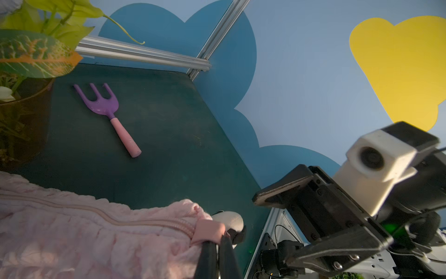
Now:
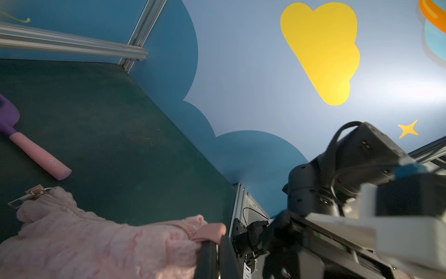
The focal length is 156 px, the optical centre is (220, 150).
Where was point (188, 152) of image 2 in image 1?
[230, 156]
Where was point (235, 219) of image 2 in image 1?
[266, 233]
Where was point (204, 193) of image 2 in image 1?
[239, 199]
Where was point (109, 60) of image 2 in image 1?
[180, 69]
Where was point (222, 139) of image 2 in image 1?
[265, 150]
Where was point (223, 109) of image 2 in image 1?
[271, 122]
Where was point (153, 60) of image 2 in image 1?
[214, 71]
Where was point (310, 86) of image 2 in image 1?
[380, 109]
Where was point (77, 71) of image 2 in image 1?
[157, 77]
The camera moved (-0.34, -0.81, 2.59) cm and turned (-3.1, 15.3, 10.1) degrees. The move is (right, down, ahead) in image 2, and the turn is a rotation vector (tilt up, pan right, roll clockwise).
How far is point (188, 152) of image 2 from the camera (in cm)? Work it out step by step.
Match in image 1: (230, 156)
Lens distortion: small
Corrected for the turn = (230, 156) rotated by (3.1, -15.3, -10.1) degrees = (188, 149)
Disparity in y = 149 − 152 = -3 px, too small to triangulate
Estimated depth ≈ 62.7 cm
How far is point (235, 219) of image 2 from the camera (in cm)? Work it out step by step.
Match in image 1: (266, 233)
Lens distortion: small, but non-square pixels can throw off triangulation
Estimated depth ≈ 60.6 cm
